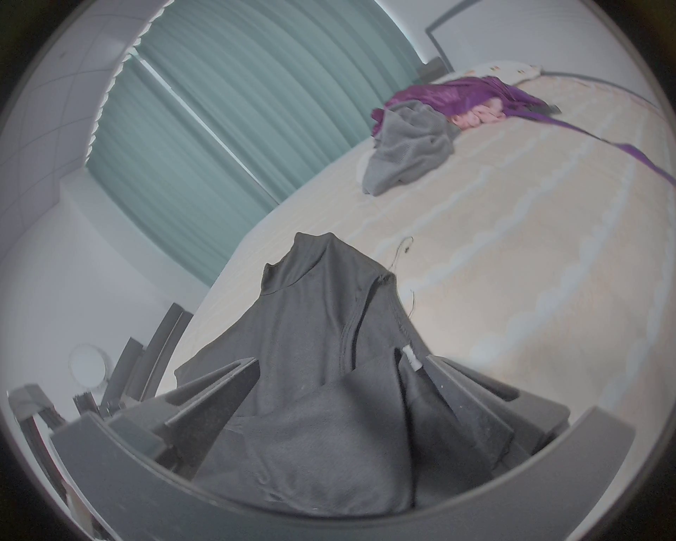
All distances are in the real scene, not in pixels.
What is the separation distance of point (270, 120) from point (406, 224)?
1453mm

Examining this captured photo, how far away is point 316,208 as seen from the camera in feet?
1.712

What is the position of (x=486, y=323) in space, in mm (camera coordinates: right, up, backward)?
(102, -36, -99)

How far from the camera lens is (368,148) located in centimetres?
69.7

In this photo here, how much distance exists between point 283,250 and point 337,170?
1.667 feet

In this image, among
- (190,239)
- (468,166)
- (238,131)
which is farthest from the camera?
(190,239)

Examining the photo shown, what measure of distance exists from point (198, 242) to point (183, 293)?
2.333ft

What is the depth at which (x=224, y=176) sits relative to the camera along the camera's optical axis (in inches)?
54.40

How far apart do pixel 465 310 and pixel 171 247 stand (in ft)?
9.230

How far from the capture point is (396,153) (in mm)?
269

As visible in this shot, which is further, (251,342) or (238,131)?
(238,131)

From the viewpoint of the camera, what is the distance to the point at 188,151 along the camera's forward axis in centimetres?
118.2

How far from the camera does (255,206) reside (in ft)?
5.212

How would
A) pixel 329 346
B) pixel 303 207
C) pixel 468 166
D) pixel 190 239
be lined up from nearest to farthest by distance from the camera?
pixel 329 346 → pixel 468 166 → pixel 303 207 → pixel 190 239

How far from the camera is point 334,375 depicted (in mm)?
141

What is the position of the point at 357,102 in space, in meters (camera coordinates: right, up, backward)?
(0.155, 1.296, -1.093)

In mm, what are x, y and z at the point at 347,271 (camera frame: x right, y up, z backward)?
(13, -1, -220)

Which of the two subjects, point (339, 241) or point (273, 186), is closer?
point (339, 241)

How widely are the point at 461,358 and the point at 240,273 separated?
64.9 centimetres

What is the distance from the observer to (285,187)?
140.7 cm

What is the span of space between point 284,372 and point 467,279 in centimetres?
19.7

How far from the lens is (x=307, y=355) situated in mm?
175
